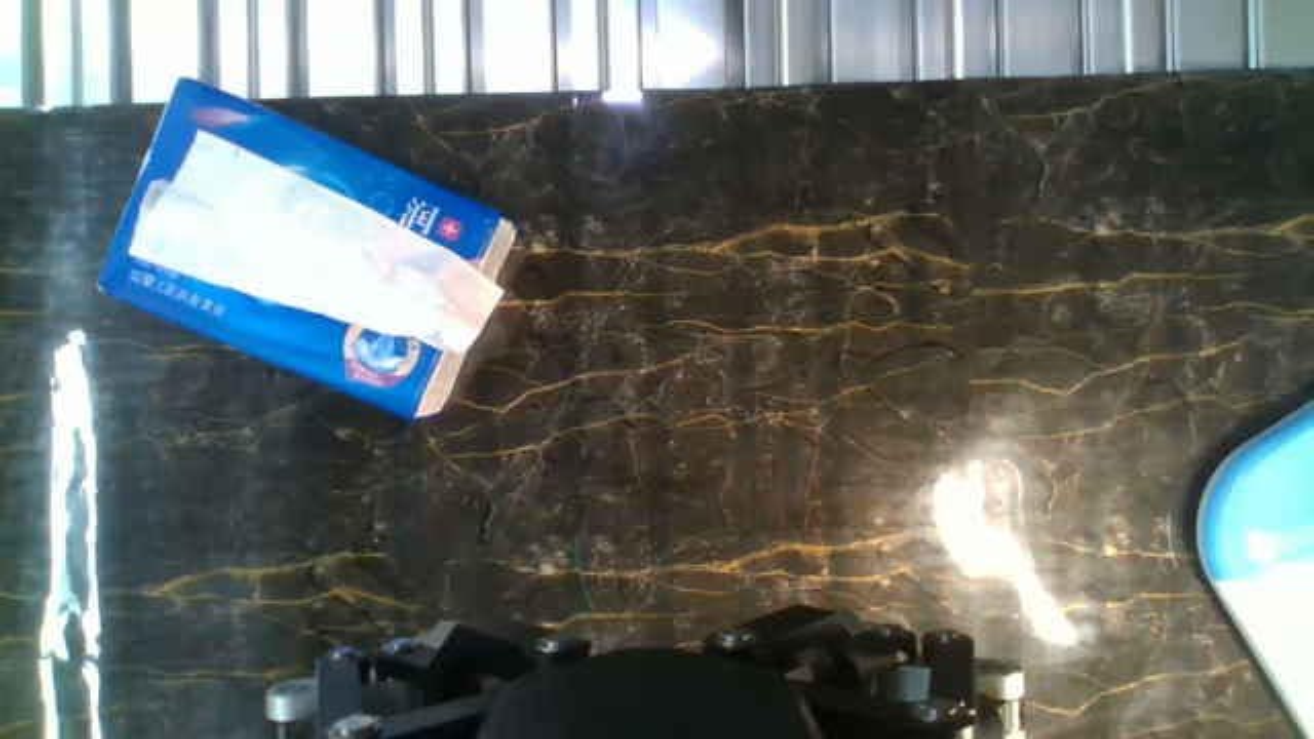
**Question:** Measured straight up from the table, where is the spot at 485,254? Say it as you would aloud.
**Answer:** Forty-three millimetres.

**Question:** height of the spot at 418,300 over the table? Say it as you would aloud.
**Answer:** Fifty-four millimetres.

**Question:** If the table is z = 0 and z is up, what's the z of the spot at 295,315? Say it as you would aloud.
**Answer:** Forty-five millimetres.

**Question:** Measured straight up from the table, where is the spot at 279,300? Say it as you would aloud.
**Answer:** Forty-seven millimetres.

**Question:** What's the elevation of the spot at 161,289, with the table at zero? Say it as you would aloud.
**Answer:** Forty-two millimetres.

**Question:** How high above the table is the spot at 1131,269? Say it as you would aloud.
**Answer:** Zero millimetres.

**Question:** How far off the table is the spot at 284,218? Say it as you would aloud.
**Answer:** Fifty-one millimetres.

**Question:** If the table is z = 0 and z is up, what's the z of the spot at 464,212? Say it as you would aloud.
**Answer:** Forty-five millimetres.

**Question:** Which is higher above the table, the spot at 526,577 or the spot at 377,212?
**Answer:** The spot at 377,212.

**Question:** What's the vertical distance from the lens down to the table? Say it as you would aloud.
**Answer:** Four hundred nineteen millimetres.

